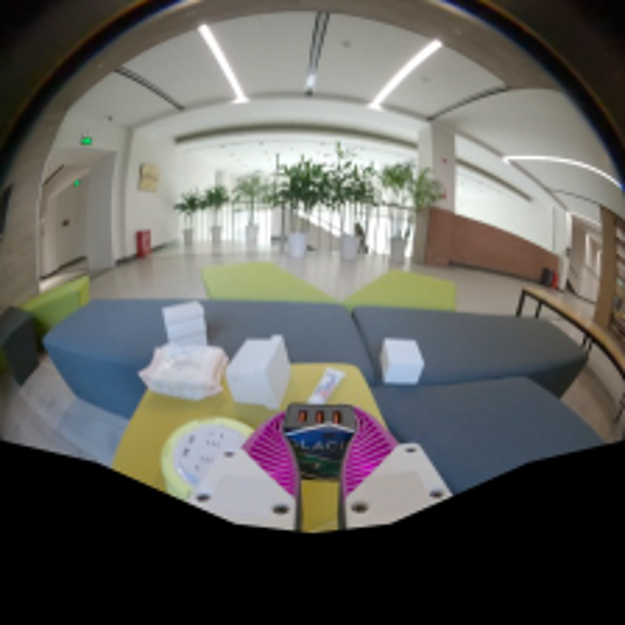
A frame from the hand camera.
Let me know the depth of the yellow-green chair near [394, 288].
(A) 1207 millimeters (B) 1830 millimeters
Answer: (A)
